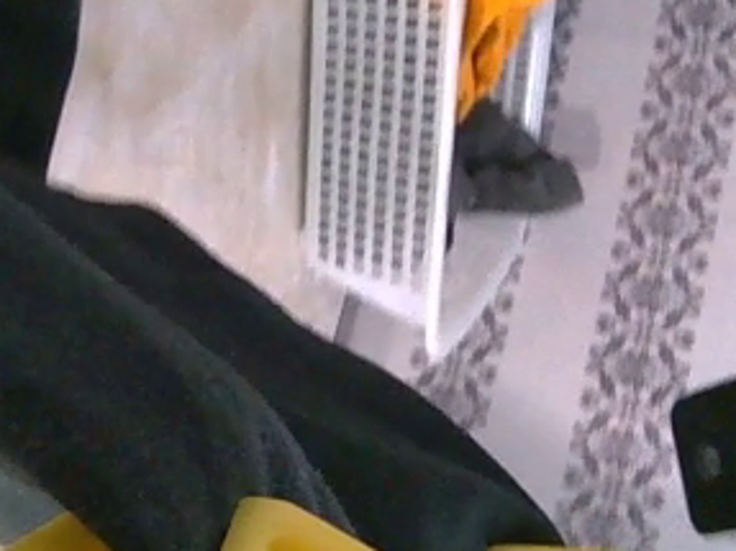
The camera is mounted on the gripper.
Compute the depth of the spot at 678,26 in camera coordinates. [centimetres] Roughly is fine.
I'd say 87 centimetres.
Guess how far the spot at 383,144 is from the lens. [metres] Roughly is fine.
About 0.60 metres from the camera.
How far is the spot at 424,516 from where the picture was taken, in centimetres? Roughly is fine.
Approximately 24 centimetres.
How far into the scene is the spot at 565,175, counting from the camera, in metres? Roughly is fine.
Somewhere near 0.79 metres.
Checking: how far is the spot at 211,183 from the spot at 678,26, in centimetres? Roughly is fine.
The distance is about 49 centimetres.
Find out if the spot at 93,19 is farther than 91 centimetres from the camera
No
